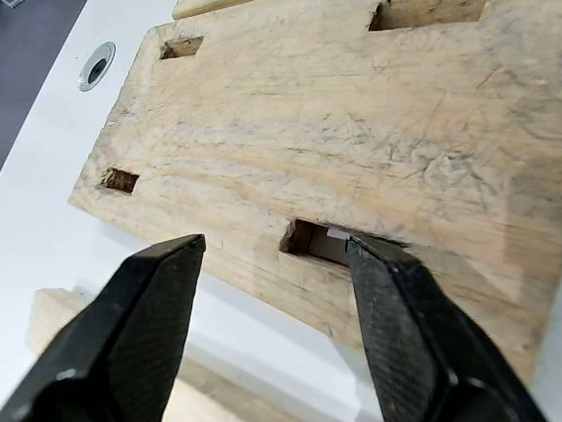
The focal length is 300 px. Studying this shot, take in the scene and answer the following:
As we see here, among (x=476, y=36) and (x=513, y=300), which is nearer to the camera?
(x=513, y=300)

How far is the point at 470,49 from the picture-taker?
0.325ft

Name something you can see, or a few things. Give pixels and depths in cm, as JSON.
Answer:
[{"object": "slotted seat board", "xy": [362, 125], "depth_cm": 10.8}]

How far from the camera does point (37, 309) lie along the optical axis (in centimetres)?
17.3

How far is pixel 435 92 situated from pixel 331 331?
3.29 inches

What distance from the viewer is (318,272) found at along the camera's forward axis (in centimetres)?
10.0

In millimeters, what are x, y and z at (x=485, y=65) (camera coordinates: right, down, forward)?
(63, -45, 95)

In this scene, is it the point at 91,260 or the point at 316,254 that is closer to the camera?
the point at 316,254

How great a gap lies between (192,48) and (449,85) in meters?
0.151

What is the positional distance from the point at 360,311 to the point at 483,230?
3.9 centimetres

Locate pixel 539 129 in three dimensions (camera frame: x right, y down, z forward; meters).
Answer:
(0.071, -0.022, 0.084)

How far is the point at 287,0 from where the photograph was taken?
0.149m

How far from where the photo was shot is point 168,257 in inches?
2.97

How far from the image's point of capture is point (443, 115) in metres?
0.096

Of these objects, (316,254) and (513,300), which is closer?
(513,300)

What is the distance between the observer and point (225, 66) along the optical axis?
0.156 meters

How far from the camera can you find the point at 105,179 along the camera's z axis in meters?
0.180

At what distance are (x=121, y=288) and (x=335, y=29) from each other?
0.125 metres
